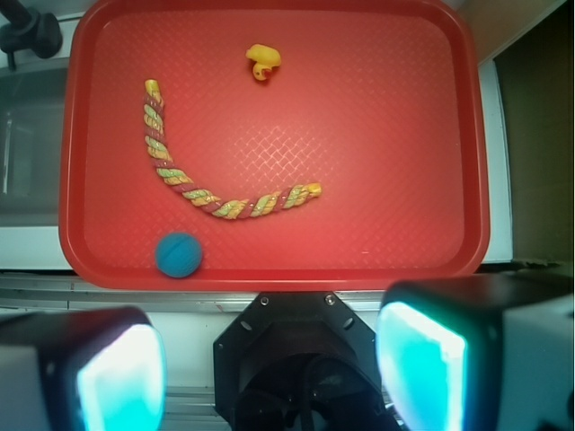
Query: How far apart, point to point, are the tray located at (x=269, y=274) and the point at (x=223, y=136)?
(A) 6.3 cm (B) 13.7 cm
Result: (B)
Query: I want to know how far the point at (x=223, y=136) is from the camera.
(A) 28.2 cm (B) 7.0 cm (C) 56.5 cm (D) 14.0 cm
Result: (A)
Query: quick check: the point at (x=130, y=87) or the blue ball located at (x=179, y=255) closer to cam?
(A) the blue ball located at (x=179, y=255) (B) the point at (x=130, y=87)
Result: (A)
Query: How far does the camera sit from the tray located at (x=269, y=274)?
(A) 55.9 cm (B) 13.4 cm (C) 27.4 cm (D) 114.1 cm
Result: (C)
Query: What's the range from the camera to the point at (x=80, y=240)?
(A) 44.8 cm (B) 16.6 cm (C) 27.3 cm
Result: (C)
